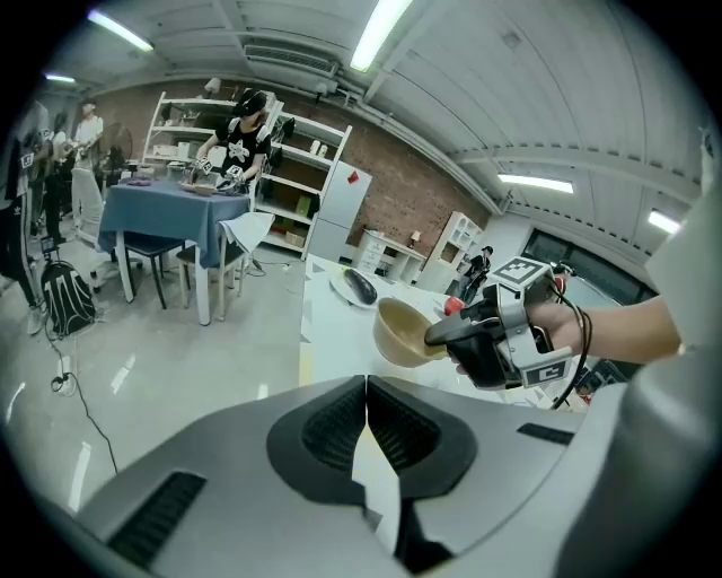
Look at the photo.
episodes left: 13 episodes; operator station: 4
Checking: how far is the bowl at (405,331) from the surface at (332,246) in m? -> 2.4
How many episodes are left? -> 13 episodes
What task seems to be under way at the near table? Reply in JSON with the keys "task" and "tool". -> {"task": "handling a bowl on a white table", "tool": "hand-held gripper"}
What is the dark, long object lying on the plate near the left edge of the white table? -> It looks like an eggplant.
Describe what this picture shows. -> A wide-angle view from a gripper shows a bright workshop-like room where someone holds a device at a bowl on a white table, while another person works at a table with a blue cloth in the background.
